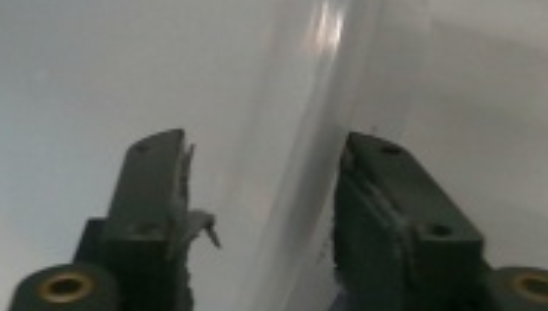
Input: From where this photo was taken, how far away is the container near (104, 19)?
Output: 5.3 in
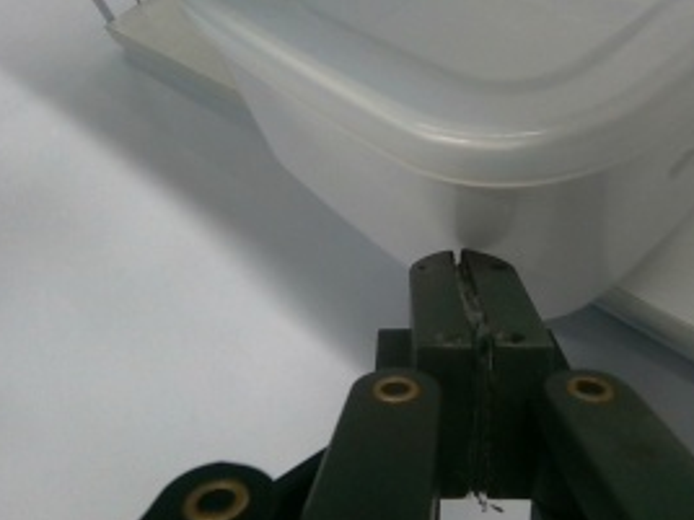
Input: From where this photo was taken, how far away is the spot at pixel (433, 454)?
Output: 2.3 in
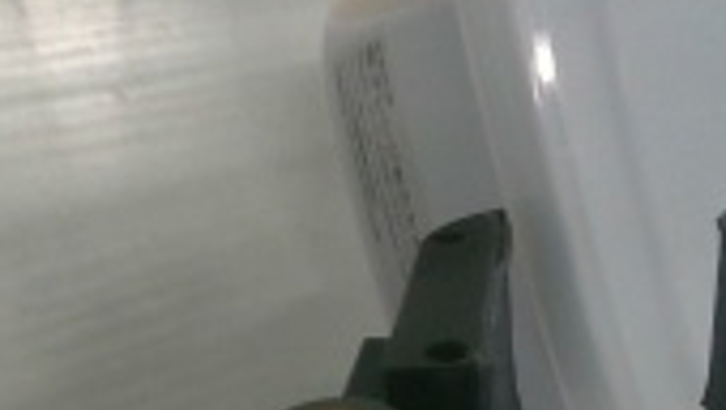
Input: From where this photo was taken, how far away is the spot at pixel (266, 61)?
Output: 9.5 in
